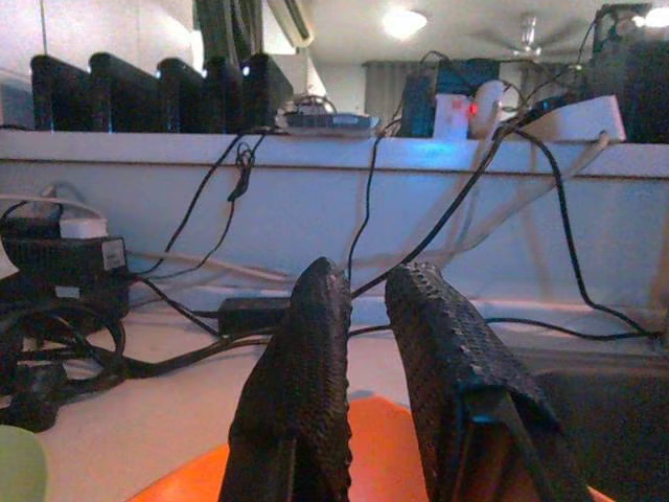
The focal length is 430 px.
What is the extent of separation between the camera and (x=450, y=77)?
0.550m

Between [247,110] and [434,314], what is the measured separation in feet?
1.806

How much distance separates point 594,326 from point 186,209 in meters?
0.549

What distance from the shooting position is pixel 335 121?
46.7 centimetres

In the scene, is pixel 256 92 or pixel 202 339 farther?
pixel 256 92

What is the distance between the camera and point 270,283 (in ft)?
1.824

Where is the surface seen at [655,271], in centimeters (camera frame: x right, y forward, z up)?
(40.0, 52.1, -1.9)

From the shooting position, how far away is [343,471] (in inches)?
2.46

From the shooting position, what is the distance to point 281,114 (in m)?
0.473

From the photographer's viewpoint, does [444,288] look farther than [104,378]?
No

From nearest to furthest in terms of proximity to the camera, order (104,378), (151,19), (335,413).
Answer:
(335,413), (104,378), (151,19)

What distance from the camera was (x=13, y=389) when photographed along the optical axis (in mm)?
312

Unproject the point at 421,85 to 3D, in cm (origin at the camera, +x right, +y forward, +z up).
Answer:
(11.3, 56.0, 23.0)

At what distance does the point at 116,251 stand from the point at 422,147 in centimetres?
40.2

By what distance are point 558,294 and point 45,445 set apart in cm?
55.5

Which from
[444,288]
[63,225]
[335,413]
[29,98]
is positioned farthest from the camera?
[29,98]

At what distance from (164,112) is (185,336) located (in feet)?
1.056

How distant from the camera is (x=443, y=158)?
0.497m

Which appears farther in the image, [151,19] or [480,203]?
[151,19]

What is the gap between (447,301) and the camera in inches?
3.17

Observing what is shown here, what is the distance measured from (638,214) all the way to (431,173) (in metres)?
0.259

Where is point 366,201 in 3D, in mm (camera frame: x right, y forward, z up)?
(36, 530, 69)

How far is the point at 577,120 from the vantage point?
45.9cm
